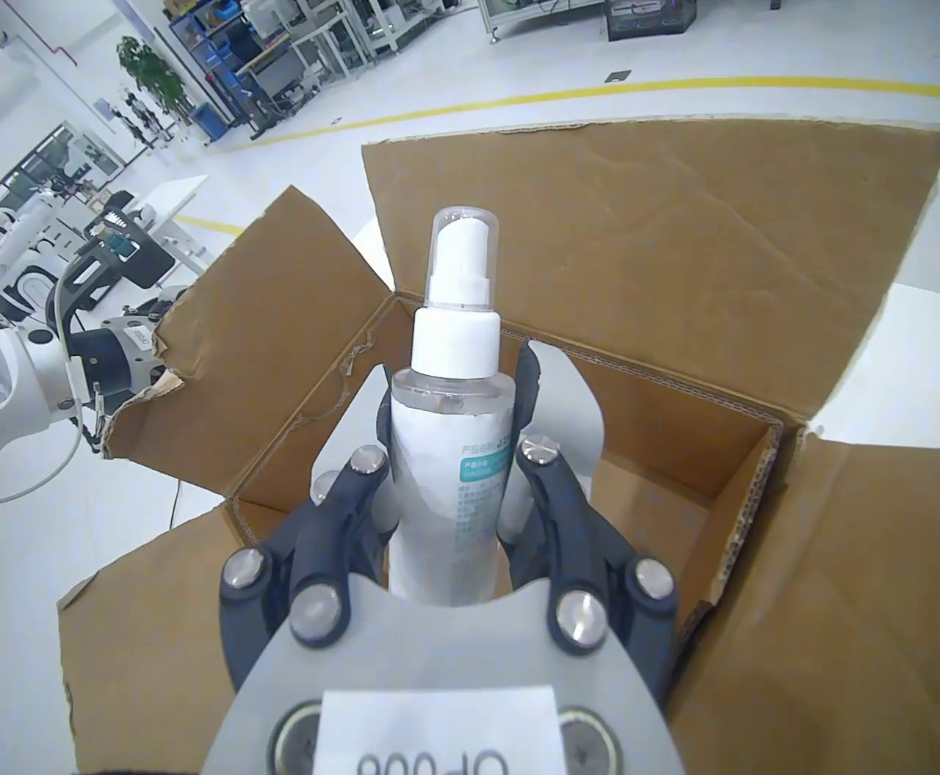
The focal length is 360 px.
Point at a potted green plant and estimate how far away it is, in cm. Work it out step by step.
Pixel: (138, 60)
Opposite edges: (119, 44), (191, 111)
Apparent size = sqrt((191 - 119)**2 + (111 - 44)**2) = 98 px
True size ~ 110.6 cm
Distance = focal length * true size / apparent size = 360 * 110.6 / 98 = 406.3 cm
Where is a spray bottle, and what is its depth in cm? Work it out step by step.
Pixel: (452, 404)
Opposite edges: (391, 405), (512, 406)
Apparent size = sqrt((512 - 391)**2 + (406 - 405)**2) = 121 px
True size ~ 3.6 cm
Distance = focal length * true size / apparent size = 360 * 3.6 / 121 = 10.7 cm
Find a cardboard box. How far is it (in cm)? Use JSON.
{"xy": [713, 270], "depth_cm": 14.6}
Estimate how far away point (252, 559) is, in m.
0.07
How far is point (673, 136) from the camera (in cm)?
12.8
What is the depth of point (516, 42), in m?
2.62
